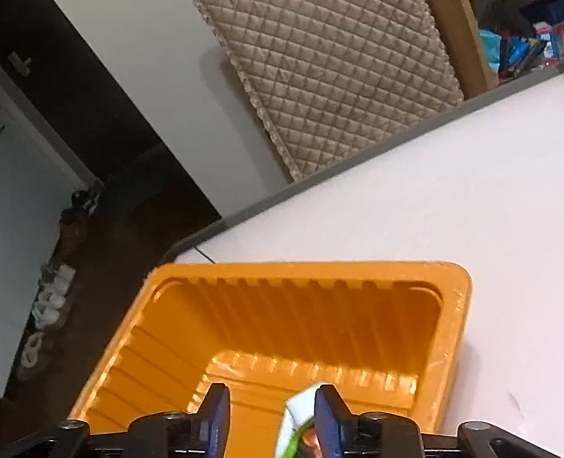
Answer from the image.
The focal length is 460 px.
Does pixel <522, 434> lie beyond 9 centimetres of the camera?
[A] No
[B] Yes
B
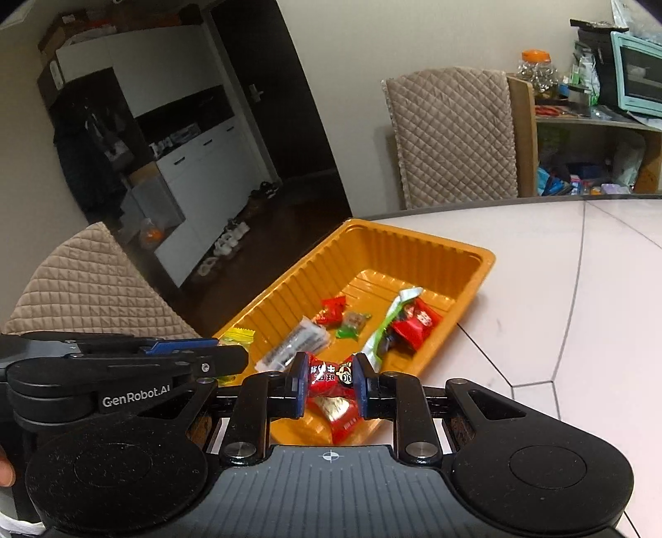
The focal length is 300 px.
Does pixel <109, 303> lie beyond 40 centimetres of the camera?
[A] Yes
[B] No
A
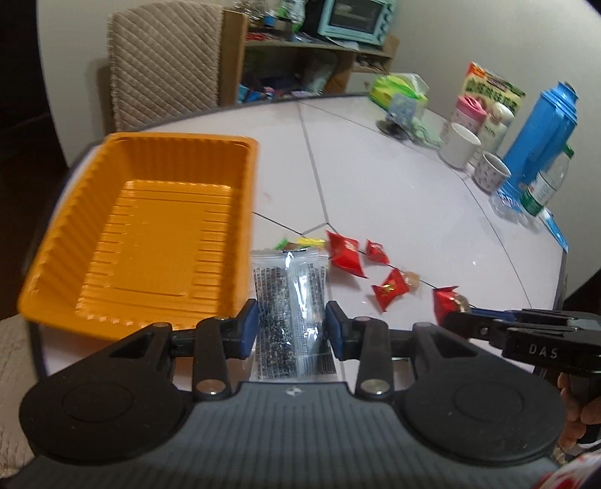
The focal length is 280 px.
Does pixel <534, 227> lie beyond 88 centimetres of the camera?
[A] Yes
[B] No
B
